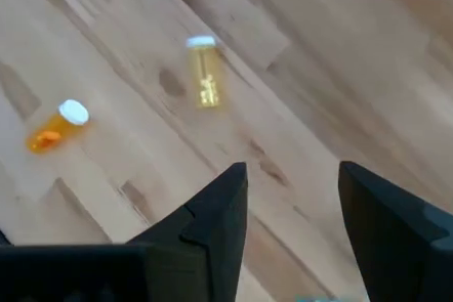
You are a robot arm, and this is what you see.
[INFO] the yellow bottle @ (70, 118) breadth (cm): 2.5
[INFO] lens-to-yellow bottle @ (70, 118) distance (cm): 31.6
[INFO] the yellow bottle @ (70, 118) tip-to-tip length (cm): 6.7
